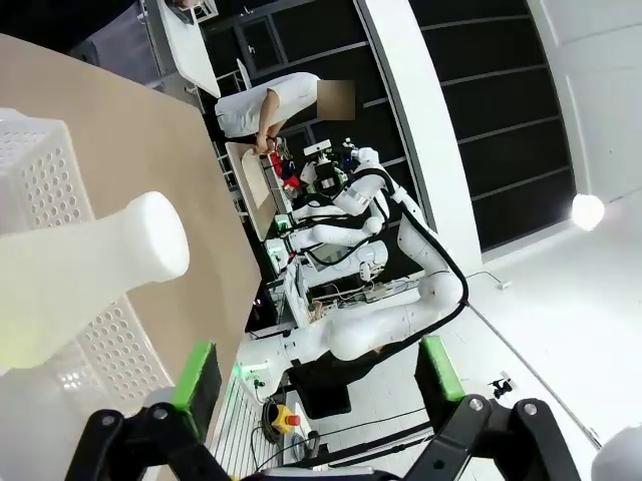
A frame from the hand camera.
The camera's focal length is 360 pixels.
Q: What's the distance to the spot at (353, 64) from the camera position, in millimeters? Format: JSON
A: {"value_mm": 4290}
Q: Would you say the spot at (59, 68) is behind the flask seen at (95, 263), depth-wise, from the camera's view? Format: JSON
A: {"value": true}
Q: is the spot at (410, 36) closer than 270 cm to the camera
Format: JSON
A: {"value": false}
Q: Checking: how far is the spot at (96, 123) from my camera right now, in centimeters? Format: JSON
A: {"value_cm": 43}
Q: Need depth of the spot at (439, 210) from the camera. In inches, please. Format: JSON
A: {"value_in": 184}
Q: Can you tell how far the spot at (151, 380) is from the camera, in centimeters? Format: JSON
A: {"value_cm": 30}
